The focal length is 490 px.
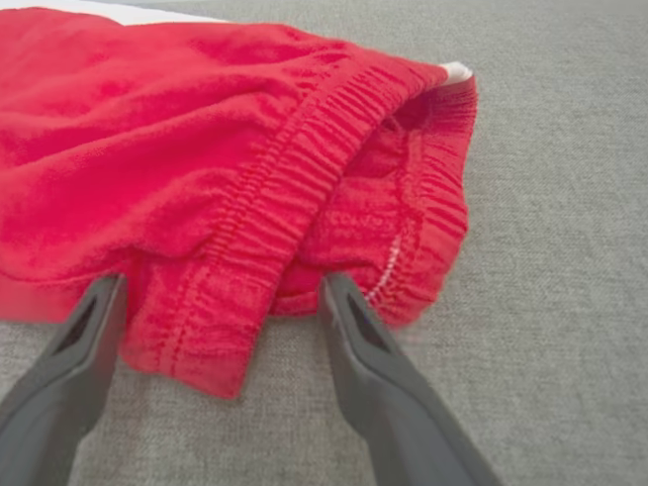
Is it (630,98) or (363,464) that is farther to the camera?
(630,98)

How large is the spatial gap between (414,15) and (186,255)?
0.22 metres

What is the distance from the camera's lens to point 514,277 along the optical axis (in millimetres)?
145

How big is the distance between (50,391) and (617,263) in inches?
5.92

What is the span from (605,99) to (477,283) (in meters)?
0.12

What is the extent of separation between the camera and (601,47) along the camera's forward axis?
251 millimetres

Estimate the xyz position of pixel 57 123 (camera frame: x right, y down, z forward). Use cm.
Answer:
(-7.7, -3.5, 12.8)

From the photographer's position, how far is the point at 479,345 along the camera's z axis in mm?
130

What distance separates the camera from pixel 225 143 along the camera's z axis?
0.382 feet

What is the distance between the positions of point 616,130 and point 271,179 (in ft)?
0.49

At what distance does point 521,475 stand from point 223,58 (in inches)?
5.56

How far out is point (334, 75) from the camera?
5.02 inches

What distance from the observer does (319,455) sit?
109 mm

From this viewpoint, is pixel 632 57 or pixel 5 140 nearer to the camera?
pixel 5 140

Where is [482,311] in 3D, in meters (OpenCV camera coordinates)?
(0.041, 0.018, 0.137)

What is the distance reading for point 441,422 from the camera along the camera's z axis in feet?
0.25

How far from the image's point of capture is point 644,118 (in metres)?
0.21

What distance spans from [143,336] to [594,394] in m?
0.11

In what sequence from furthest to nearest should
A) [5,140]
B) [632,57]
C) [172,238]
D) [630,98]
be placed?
[632,57]
[630,98]
[5,140]
[172,238]

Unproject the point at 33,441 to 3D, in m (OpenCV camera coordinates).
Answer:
(-0.040, 0.028, 0.061)

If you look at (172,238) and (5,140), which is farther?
(5,140)

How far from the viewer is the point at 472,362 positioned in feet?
0.42

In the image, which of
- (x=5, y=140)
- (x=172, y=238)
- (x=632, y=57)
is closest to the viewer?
(x=172, y=238)
